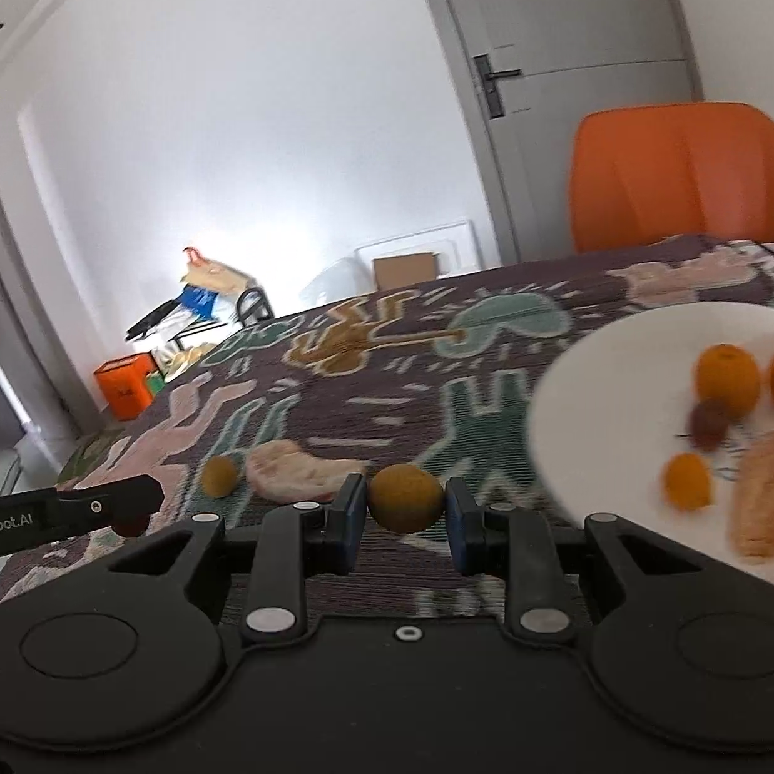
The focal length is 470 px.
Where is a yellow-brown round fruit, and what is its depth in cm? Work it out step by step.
Position in the image: (406, 499)
Edges: (406, 463), (406, 534)
Size in pixels = 534 − 463 = 71 px
Actual size ≈ 1.9 cm
Distance = focal length × actual size / size in pixels = 470 × 1.9 / 71 = 12.6 cm
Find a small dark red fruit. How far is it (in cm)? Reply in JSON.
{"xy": [707, 424], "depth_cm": 19.7}
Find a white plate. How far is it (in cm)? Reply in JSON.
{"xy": [603, 412], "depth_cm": 23.3}
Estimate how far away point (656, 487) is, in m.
0.19
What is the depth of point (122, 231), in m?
1.93
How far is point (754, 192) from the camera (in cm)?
56.8
